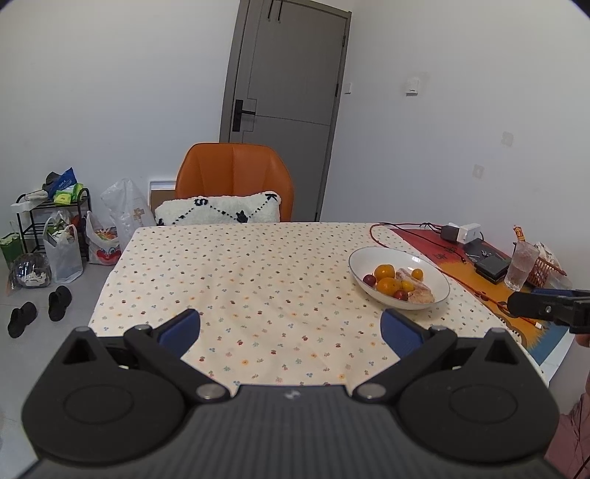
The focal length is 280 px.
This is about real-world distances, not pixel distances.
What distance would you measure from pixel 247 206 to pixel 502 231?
1.023 m

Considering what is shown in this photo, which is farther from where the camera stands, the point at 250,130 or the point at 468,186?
the point at 250,130

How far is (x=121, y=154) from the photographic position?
1.620 metres

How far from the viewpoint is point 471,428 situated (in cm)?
3.9

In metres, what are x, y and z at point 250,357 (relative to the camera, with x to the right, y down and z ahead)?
(-0.052, 0.138, 0.319)

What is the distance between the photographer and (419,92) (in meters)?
1.188

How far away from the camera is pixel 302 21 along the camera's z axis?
5.171 ft

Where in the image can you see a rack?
(51, 204)

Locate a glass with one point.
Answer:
(520, 265)

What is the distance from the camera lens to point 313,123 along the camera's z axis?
79.24 inches

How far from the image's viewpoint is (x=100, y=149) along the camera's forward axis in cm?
153.5

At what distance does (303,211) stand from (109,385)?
7.602ft

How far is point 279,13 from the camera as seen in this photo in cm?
149.4

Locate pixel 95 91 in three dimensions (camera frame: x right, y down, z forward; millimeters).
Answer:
(-1392, -1096, 1327)

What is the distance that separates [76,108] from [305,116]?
1775mm

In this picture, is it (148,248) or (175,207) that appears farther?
(175,207)

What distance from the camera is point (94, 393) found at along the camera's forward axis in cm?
4.7

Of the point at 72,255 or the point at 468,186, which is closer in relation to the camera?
the point at 468,186

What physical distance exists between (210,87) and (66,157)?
3.965 ft
